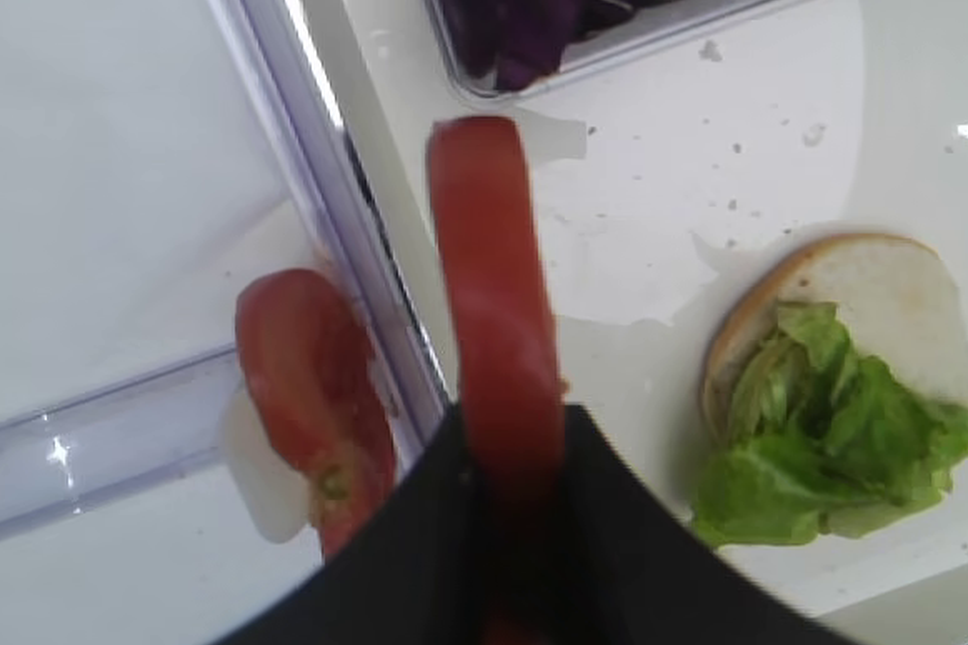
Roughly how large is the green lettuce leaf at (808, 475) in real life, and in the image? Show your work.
Physical size ~ 6.5 cm
Edge pixels: (760, 543), (886, 366)
Size in pixels = sqrt((886 - 760)**2 + (543 - 366)**2) = 217 px
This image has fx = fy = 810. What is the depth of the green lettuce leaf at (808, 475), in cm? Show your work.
Distance = focal length * physical size / size in pixels = 810 * 6.5 / 217 = 24.3 cm
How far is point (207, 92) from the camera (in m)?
0.221
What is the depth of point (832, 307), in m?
0.229
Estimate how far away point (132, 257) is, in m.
0.232
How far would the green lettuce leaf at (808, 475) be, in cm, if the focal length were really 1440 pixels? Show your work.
Distance = focal length * physical size / size in pixels = 1440 * 6.5 / 217 = 43.1 cm
